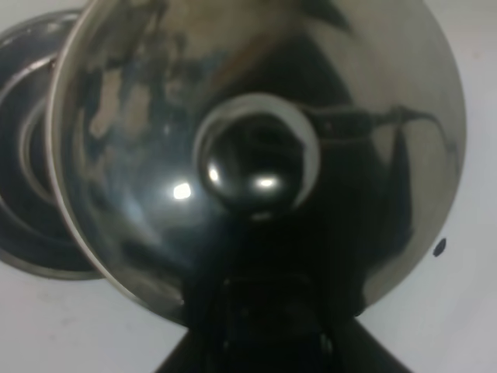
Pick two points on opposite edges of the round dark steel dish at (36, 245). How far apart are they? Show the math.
Physical size: about 9.1 cm
Opposite edges: (31, 19), (49, 276)
Size in the image = sqrt((49 - 31)^2 + (276 - 19)^2) = 258 px
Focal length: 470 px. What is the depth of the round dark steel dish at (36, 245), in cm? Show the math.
Depth = focal length * physical size / size in the image = 470 * 9.1 / 258 = 16.6 cm
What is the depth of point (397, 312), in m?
0.287
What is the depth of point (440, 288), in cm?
29.9
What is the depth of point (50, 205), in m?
0.171
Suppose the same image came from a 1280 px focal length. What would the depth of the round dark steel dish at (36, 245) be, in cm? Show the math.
Depth = focal length * physical size / size in the image = 1280 * 9.1 / 258 = 45.1 cm
